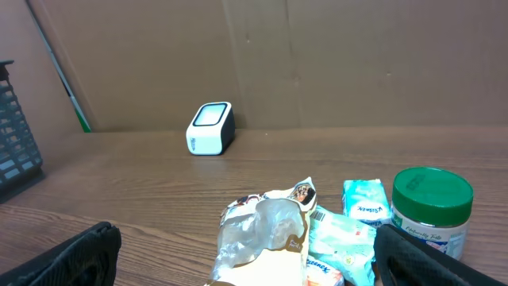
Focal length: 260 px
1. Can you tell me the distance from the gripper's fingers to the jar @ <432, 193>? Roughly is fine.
approx 9 in
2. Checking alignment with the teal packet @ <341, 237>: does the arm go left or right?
My answer: right.
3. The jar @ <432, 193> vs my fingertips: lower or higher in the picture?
The jar @ <432, 193> is higher in the picture.
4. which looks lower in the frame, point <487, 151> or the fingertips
The fingertips are lower in the frame.
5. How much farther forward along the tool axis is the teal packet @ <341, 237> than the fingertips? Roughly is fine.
About 6 in, forward only.
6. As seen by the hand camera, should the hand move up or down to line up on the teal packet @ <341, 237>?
Head down to aim at the teal packet @ <341, 237>.
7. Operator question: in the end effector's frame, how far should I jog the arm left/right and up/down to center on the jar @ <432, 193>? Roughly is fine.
To center the jar @ <432, 193> on the tool axis, the gripper moves 7 in to the right and 3 in down.
